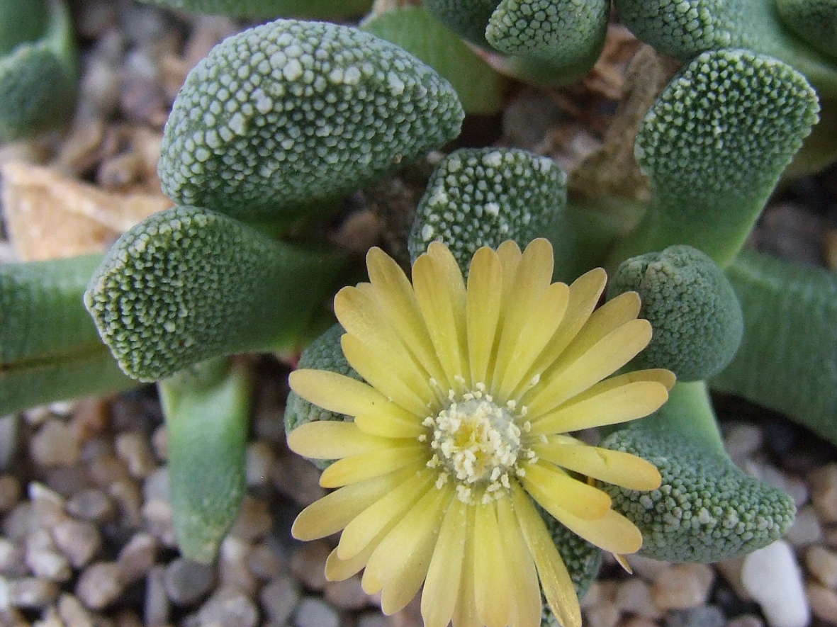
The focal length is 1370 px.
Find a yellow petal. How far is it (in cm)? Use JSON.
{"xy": [525, 305], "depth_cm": 7.2}
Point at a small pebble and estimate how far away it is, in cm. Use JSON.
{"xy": [777, 586], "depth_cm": 9.1}
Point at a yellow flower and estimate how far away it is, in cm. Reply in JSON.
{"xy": [473, 433], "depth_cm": 7.4}
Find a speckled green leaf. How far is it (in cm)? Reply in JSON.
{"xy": [299, 119], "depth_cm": 7.2}
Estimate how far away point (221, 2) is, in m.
0.088
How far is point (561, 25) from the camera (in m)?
0.074
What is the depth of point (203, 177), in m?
0.074
